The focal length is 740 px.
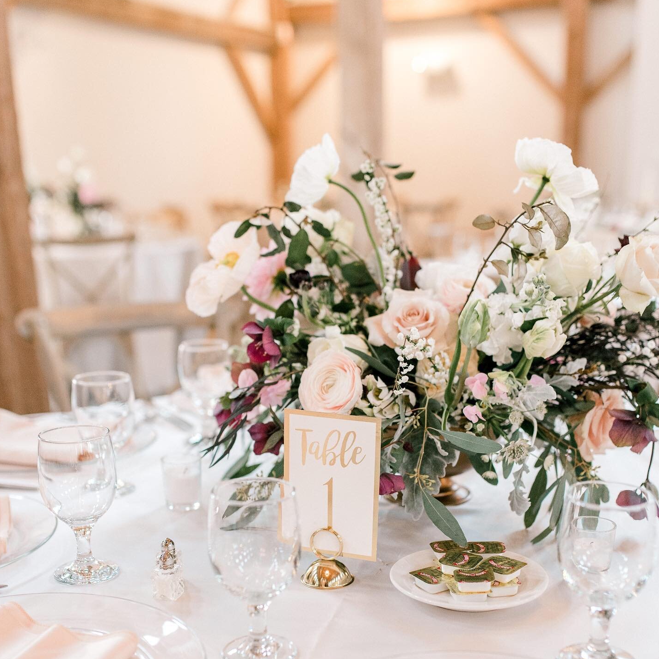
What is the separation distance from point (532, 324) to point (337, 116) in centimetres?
857

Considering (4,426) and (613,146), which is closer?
(4,426)

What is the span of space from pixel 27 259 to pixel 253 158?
6406mm

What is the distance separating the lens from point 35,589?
0.86 metres

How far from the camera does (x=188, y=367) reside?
1345 mm

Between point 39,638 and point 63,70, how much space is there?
6.57 meters

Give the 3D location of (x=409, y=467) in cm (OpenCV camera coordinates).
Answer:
(9, 16, 86)

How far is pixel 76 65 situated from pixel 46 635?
21.9ft

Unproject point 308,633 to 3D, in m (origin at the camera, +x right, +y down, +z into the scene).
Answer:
(-0.02, 0.31, 0.76)

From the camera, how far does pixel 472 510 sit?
41.8 inches

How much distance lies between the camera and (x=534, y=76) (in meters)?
8.08

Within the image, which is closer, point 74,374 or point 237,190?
point 74,374

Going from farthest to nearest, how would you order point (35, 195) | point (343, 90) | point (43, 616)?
point (35, 195), point (343, 90), point (43, 616)

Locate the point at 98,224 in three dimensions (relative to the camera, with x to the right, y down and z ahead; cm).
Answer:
(-155, -70, 496)

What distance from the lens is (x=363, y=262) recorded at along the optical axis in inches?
42.2

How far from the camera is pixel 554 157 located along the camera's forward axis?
0.88 meters

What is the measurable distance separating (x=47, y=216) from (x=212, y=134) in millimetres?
3743

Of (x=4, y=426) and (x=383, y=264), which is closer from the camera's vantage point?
(x=383, y=264)

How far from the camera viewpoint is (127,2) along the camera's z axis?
686cm

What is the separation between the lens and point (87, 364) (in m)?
3.47

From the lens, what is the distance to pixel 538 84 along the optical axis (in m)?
8.08

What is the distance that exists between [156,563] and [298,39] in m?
9.29

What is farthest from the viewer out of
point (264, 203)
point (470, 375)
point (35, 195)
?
point (264, 203)
